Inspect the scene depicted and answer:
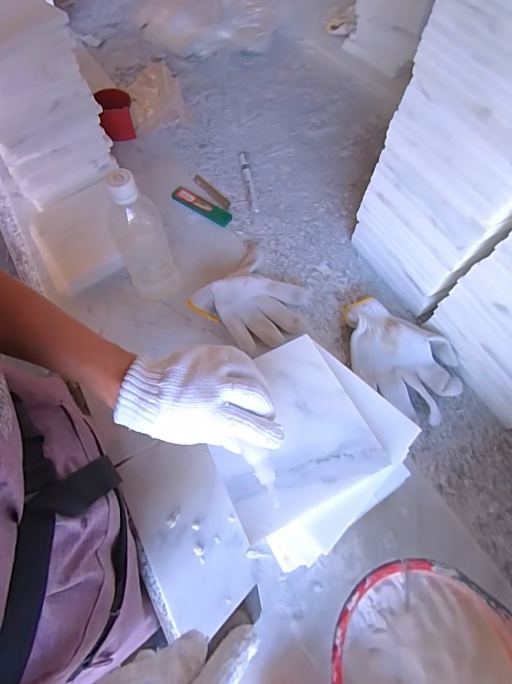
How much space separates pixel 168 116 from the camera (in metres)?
0.633

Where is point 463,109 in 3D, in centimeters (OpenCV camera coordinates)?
(17.8, -20.4, 31.8)

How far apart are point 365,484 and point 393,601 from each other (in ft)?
0.338

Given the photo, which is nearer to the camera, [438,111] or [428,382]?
[438,111]

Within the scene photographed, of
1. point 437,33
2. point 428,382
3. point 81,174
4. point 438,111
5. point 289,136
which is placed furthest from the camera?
point 289,136

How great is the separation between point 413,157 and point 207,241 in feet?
0.999

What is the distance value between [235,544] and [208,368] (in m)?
0.215

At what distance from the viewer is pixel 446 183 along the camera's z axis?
0.380 meters

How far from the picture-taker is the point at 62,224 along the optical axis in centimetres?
52.6

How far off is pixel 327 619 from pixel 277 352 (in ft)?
0.857

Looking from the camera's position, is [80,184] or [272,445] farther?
[80,184]

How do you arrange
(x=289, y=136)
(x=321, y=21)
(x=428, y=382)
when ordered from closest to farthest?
(x=428, y=382), (x=289, y=136), (x=321, y=21)

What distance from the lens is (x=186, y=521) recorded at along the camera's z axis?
0.423 metres

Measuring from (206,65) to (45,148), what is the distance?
488mm

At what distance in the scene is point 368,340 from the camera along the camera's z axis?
0.494 m

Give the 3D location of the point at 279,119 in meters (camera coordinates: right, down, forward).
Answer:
(0.042, -0.445, 0.692)

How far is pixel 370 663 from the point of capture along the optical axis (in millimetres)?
369

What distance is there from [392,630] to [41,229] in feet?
2.075

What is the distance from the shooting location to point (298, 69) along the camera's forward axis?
0.773m

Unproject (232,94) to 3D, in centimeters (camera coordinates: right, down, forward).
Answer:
(-5.3, -53.3, 72.8)

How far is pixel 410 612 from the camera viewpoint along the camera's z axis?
377mm

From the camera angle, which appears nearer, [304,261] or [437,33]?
[437,33]

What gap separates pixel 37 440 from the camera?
300 mm
